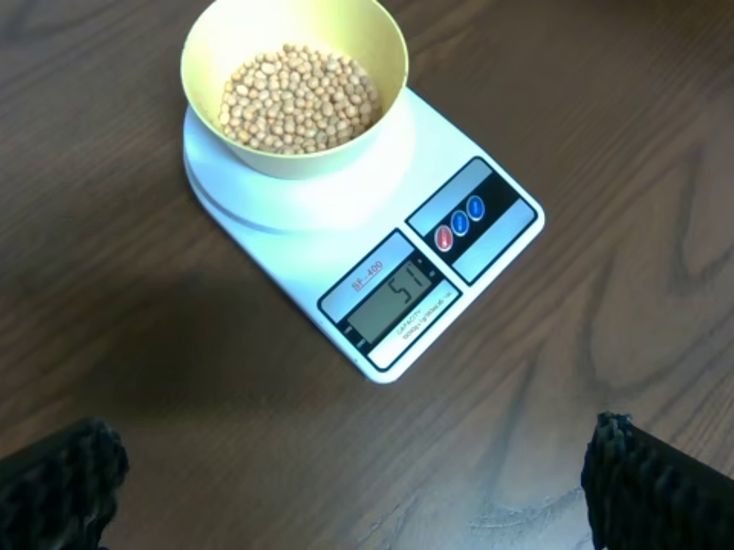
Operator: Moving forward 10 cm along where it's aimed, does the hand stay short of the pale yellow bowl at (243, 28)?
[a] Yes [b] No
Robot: a
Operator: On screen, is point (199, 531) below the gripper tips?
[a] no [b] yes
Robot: b
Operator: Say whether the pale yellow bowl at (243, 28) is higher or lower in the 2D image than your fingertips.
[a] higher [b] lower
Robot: a
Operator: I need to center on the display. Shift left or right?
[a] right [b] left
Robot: a
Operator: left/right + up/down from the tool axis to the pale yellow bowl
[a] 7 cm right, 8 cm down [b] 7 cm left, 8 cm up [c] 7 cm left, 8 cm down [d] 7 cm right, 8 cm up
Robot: b
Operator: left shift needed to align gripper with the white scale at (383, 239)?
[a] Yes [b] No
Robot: b
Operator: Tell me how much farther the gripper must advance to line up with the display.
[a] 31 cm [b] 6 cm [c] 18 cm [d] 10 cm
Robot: c
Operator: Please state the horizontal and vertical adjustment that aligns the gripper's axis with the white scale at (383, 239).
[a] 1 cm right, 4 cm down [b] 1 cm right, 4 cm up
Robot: a
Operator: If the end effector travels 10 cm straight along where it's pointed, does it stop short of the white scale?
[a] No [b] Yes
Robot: b
